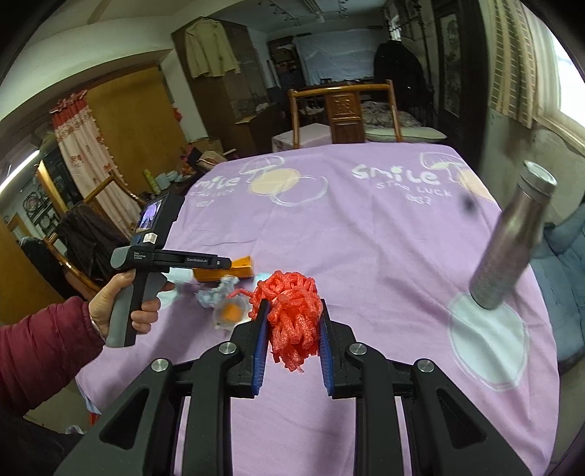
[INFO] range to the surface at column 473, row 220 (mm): 357
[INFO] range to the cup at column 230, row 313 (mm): 319
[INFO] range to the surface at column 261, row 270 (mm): 401
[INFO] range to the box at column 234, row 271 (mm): 364
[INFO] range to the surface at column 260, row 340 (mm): 87
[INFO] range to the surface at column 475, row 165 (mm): 1175
